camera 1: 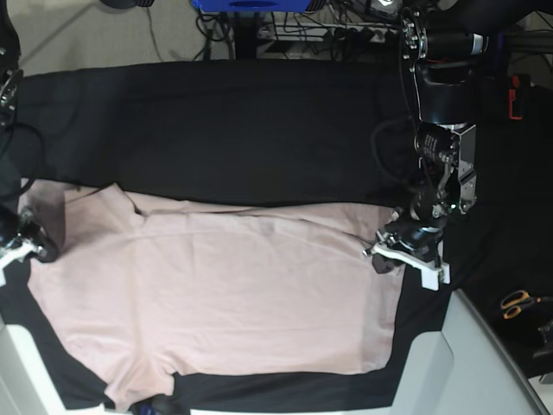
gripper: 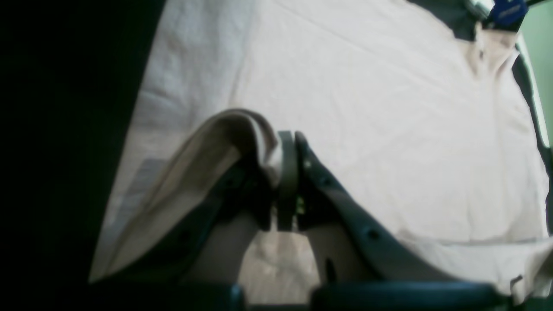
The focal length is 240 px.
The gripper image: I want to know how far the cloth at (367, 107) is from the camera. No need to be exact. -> 24 centimetres.
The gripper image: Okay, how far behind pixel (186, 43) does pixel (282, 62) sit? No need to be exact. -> 4 centimetres.
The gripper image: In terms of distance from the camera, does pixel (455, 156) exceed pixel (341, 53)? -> Yes.
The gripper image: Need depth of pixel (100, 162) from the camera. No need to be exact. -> 13 centimetres.
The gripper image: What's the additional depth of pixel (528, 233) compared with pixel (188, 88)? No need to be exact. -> 19 centimetres.
